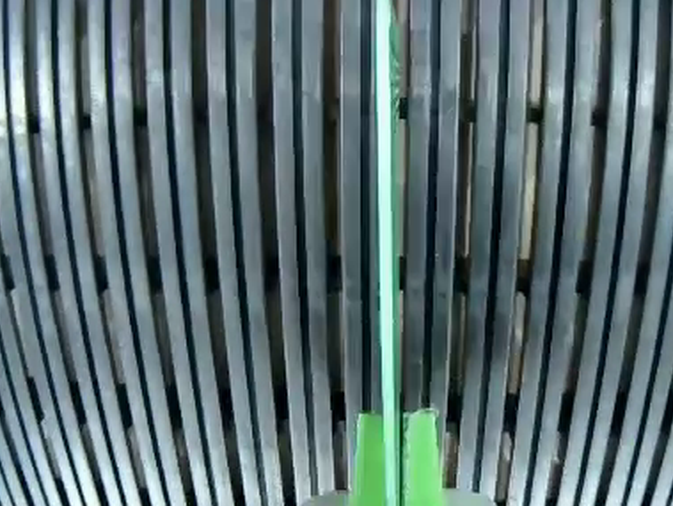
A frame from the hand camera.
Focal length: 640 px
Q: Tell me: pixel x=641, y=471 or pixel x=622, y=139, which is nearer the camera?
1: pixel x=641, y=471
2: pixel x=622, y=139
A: 2
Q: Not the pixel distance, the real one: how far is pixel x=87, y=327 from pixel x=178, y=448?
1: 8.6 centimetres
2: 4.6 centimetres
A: 2
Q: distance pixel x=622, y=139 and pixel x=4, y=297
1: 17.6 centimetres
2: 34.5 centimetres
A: 1
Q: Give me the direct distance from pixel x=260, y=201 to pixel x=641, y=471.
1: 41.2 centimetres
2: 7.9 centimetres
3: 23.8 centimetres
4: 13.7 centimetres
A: 4
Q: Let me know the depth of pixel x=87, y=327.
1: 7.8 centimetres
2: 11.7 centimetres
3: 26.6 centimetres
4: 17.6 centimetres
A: 4
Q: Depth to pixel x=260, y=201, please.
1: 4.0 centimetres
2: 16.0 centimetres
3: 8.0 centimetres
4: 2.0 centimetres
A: 2
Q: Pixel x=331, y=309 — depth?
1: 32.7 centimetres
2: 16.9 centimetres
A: 2
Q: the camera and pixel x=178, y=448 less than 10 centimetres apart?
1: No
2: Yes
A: 1
